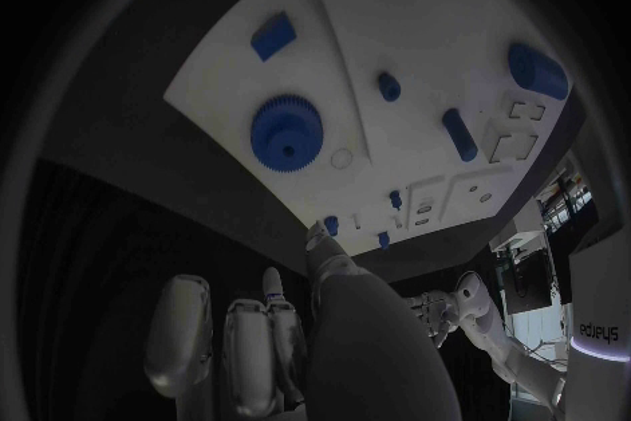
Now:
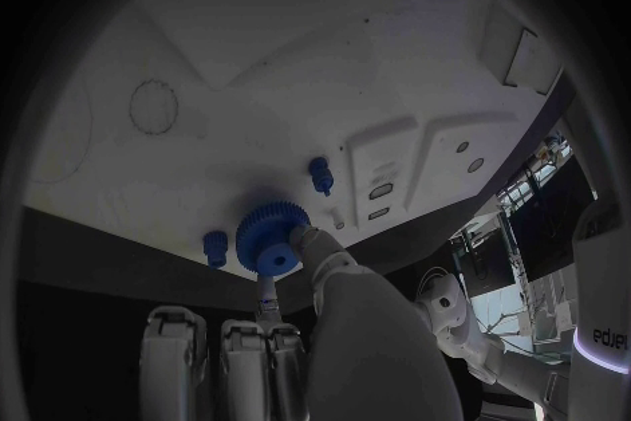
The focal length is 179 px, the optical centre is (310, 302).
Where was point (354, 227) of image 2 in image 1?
[405, 228]
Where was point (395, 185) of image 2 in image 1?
[433, 207]
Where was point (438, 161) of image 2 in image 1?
[458, 196]
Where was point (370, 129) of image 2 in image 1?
[421, 180]
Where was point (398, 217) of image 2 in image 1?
[434, 226]
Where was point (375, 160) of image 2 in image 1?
[422, 195]
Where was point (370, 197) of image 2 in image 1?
[417, 212]
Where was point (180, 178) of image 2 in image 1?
[333, 187]
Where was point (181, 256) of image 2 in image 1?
[306, 226]
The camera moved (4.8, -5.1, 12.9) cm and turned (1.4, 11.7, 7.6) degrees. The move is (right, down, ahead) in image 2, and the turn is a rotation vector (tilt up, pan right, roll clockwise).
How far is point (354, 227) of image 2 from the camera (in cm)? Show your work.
Same point in image 1: (405, 228)
Lens distortion: too large to triangulate
Estimated depth ≈ 21.5 cm
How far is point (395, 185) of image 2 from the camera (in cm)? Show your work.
Same point in image 1: (433, 207)
Lens distortion: too large to triangulate
Estimated depth ≈ 14.6 cm
